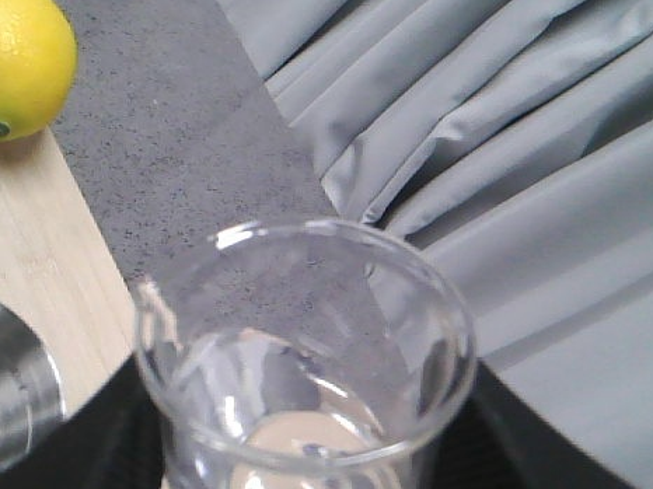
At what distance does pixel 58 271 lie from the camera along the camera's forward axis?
1.080ft

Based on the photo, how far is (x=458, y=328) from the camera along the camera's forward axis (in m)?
0.107

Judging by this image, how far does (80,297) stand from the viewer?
1.088ft

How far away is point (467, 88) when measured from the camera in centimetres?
58.1

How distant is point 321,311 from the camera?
4.91 inches

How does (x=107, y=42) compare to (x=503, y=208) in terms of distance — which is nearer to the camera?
(x=107, y=42)

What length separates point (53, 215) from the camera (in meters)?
0.344

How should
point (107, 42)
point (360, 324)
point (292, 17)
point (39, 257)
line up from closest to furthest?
point (360, 324)
point (39, 257)
point (107, 42)
point (292, 17)

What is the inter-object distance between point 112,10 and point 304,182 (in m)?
0.226

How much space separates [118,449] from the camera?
0.084 meters

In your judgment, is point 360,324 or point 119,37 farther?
point 119,37

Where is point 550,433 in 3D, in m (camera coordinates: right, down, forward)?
(0.028, 0.023, 0.088)

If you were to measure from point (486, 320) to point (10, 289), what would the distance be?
1.455ft

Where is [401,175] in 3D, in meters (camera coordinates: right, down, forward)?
(0.067, -0.062, 0.616)

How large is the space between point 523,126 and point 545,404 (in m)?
0.245

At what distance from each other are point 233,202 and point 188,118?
0.078m

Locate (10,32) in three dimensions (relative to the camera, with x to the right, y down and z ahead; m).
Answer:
(-0.137, -0.092, 0.293)

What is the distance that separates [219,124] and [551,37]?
28.0 centimetres

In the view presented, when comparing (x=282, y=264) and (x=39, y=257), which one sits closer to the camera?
(x=282, y=264)

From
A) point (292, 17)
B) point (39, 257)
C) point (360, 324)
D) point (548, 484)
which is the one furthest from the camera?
point (292, 17)

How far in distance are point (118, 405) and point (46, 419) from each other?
0.074 metres

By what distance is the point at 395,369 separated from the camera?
0.122 meters

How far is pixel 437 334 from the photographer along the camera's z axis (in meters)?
0.111
